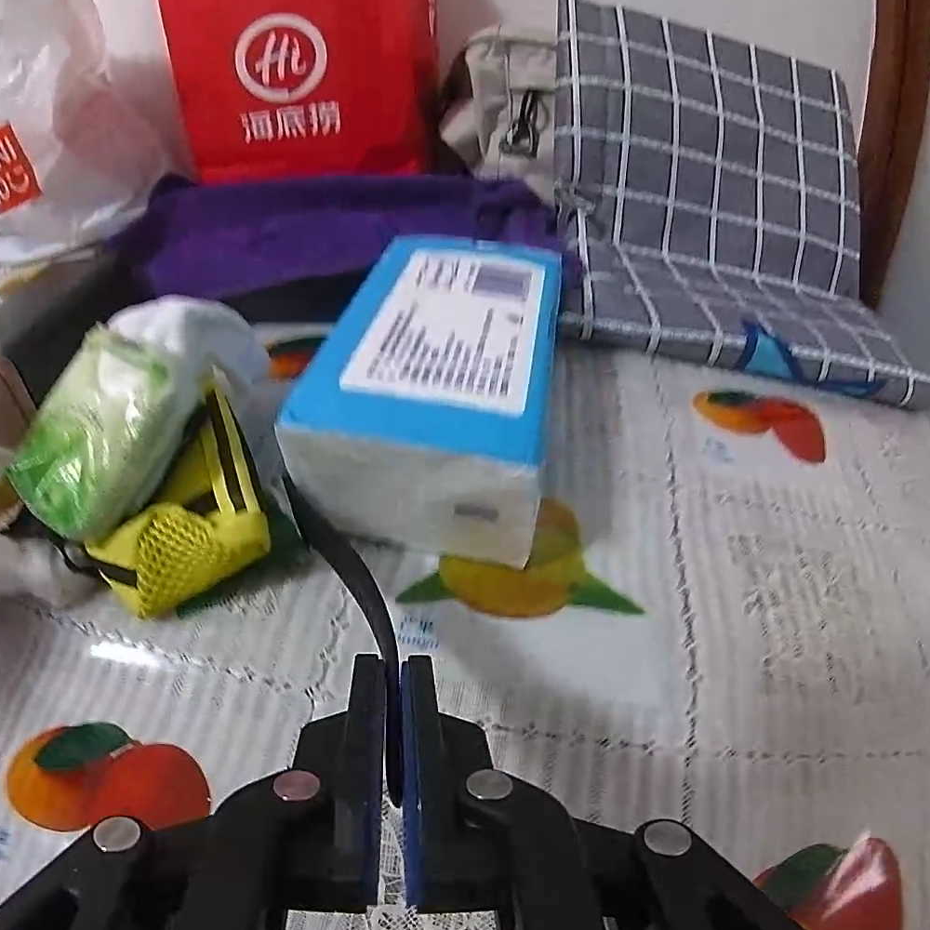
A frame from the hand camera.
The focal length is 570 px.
Give your best guess for how wide the blue tissue pack near column 414, row 424 is.
About 8.7cm, judging by the image.
Which is closer: the blue tissue pack near column 414, row 424, the grey checked cloth near column 708, row 192?
The blue tissue pack is in front.
